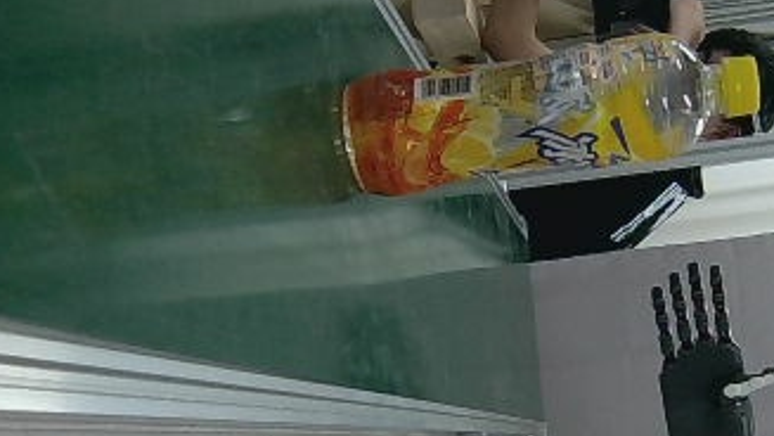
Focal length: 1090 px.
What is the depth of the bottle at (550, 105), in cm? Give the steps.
Actual size: about 5.6 cm
Edge pixels: (544, 57), (559, 163)
Size in pixels = sqrt((559 - 544)^2 + (163 - 57)^2) = 107 px
Depth = focal length * actual size / size in pixels = 1090 * 5.6 / 107 = 57.0 cm
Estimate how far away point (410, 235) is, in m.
0.734
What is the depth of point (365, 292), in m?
0.587
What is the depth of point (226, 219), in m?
0.393
